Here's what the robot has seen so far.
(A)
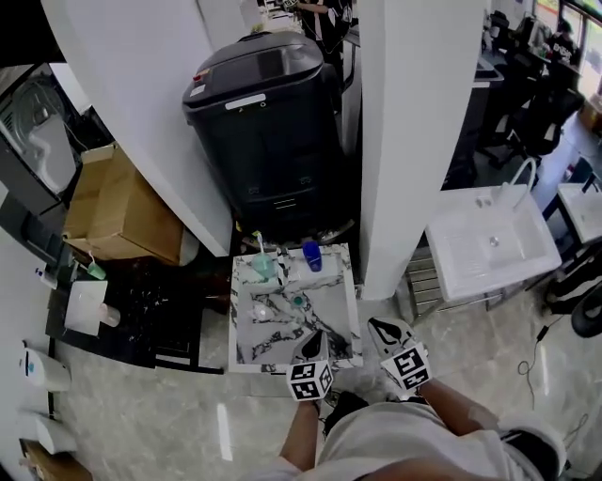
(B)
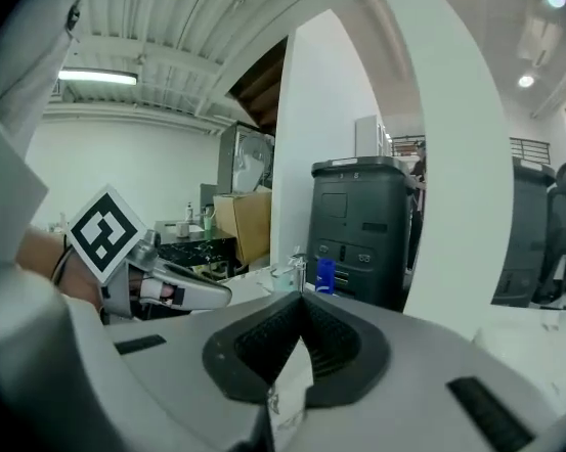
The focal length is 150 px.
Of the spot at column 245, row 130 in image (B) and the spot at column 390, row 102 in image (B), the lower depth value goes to the spot at column 245, row 130 in image (B).
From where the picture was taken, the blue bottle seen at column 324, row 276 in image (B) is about 0.39 m away.
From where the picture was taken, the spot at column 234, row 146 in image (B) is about 1.59 m away.
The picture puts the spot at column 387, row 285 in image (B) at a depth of 0.63 m.
